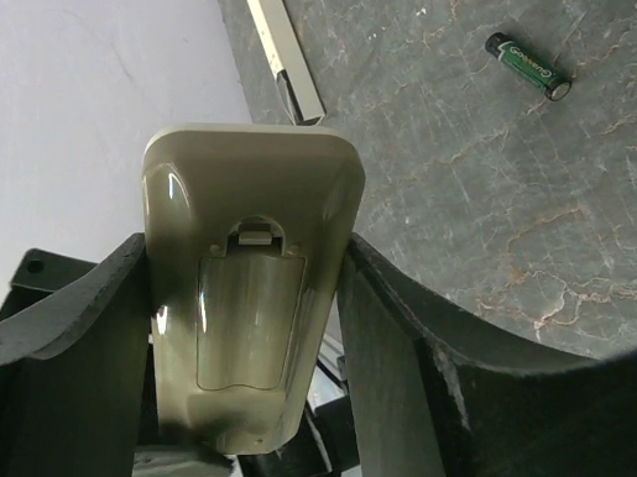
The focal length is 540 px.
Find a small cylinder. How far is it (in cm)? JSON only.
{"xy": [508, 52], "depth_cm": 23.2}
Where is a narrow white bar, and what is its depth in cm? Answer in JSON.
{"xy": [287, 61], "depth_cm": 48.0}
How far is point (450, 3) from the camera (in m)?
0.273
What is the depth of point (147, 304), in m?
0.132
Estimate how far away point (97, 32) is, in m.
0.775
